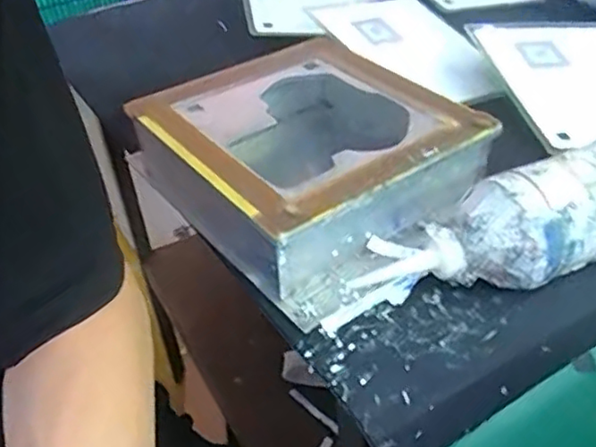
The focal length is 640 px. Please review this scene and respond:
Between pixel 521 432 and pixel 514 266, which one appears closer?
pixel 521 432

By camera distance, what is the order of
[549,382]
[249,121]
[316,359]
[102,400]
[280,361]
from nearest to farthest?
[102,400], [549,382], [316,359], [249,121], [280,361]

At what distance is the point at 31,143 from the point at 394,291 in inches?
9.37

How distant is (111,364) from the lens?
31.8 cm

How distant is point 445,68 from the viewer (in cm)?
59.5

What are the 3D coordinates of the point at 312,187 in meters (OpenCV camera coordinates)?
(0.009, -0.023, 0.411)

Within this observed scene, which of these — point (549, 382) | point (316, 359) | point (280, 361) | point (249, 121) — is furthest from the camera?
point (280, 361)

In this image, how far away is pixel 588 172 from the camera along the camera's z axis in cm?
39.3

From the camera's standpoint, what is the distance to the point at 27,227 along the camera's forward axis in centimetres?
30.3

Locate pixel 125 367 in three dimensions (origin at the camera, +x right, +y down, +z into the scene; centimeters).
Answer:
(-8.6, 7.2, 32.1)

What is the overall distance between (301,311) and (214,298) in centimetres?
53.9

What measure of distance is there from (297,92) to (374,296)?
0.864 feet

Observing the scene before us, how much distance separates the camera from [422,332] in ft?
1.286

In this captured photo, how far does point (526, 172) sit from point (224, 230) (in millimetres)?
200

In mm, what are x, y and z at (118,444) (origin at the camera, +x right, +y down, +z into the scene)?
(-80, 99, 287)

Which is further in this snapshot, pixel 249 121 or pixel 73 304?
pixel 249 121

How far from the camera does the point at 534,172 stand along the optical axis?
39.2cm

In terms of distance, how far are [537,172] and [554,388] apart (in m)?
0.131

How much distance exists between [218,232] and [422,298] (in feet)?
0.480

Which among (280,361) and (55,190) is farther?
(280,361)

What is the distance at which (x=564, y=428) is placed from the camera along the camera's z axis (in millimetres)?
321

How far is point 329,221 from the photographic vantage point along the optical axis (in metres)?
0.395

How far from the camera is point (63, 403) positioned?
28.8 cm
